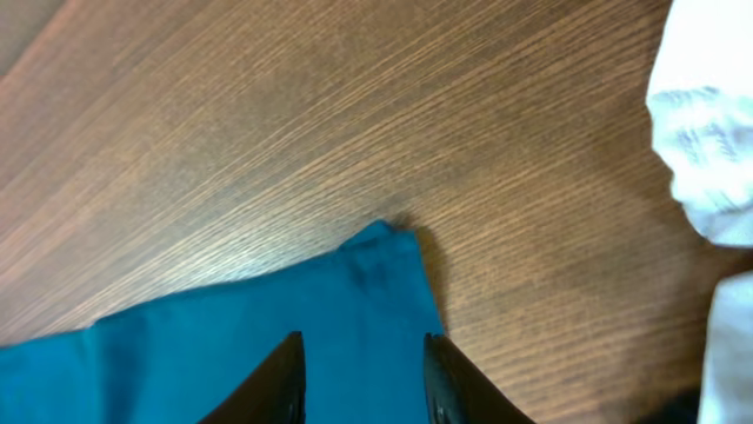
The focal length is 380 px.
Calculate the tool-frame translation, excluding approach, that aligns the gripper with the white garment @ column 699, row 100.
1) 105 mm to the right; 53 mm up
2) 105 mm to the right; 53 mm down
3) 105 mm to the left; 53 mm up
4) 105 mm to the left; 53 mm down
1) 105 mm to the right; 53 mm up

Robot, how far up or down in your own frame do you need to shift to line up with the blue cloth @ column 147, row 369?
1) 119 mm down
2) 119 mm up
1) 119 mm down

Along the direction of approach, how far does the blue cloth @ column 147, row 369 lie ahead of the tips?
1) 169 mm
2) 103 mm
2) 103 mm

